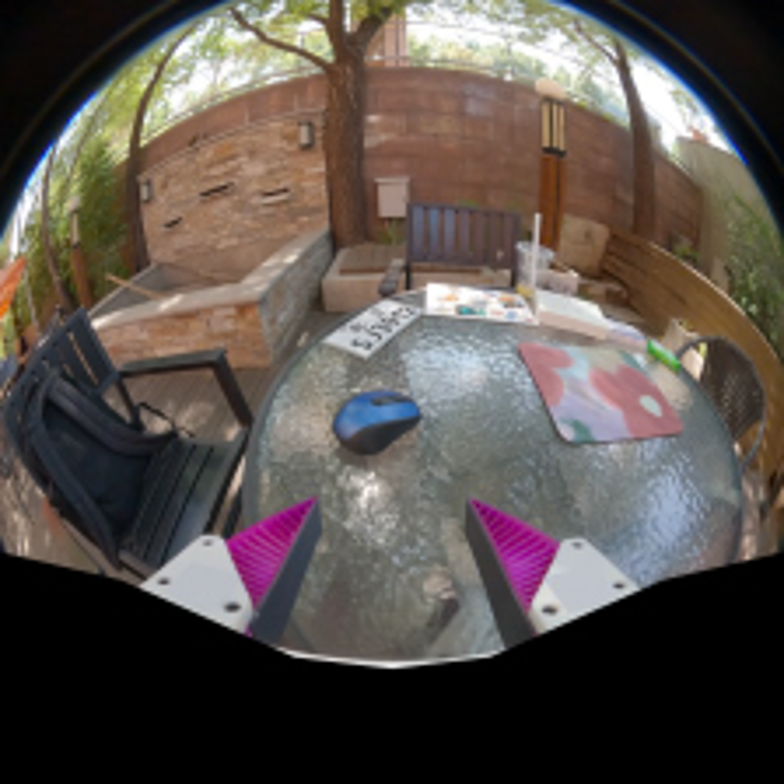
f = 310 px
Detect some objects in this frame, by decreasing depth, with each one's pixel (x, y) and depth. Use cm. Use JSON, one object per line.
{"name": "wooden bench", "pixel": [435, 232], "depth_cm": 110.7}
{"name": "clear plastic cup", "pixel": [523, 253], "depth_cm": 55.2}
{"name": "white book", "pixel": [554, 309], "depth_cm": 49.9}
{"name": "floral mouse pad", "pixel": [593, 397], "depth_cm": 35.1}
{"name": "blue computer mouse", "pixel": [369, 421], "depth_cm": 28.7}

